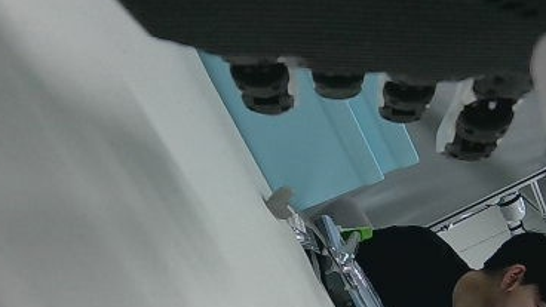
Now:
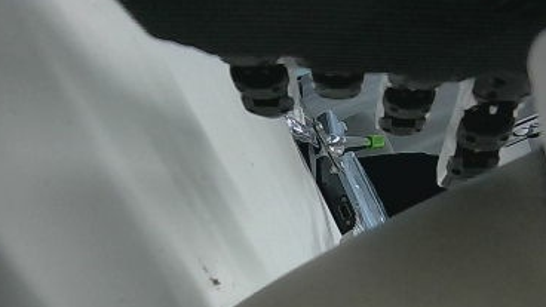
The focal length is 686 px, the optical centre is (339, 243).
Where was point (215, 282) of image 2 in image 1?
out of view
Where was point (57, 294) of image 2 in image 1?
out of view
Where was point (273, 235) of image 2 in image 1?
out of view
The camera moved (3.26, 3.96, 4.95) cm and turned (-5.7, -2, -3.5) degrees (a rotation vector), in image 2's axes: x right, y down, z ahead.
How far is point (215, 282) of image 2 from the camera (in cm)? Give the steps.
In image 1: out of view, so can't triangulate
Estimated depth ≈ 23.7 cm
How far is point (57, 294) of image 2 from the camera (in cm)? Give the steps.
In image 1: out of view, so can't triangulate
Estimated depth ≈ 14.2 cm
